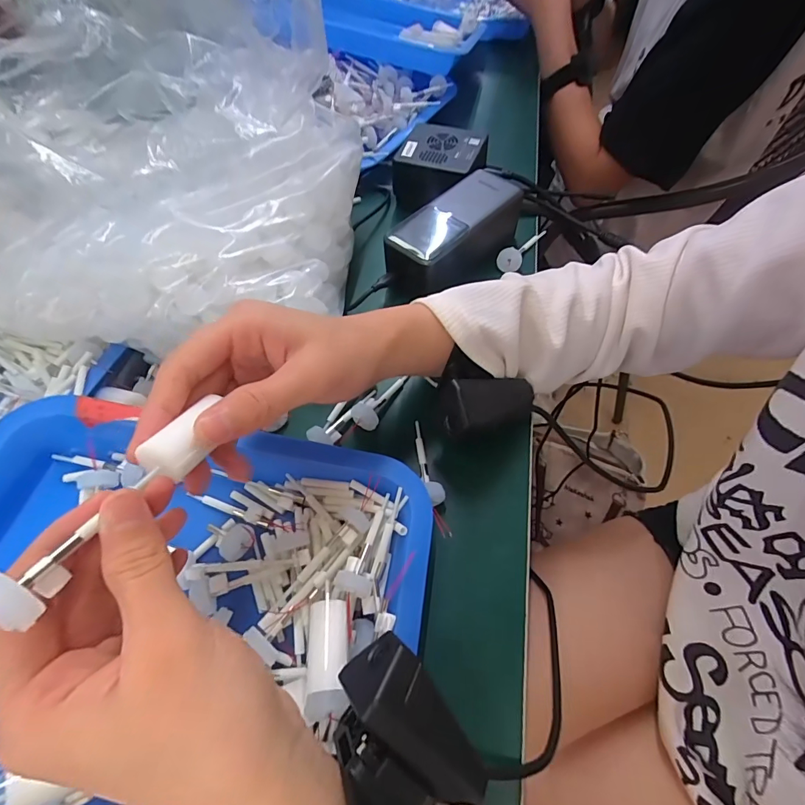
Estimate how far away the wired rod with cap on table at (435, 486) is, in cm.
27.8
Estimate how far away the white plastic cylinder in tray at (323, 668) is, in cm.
20.9
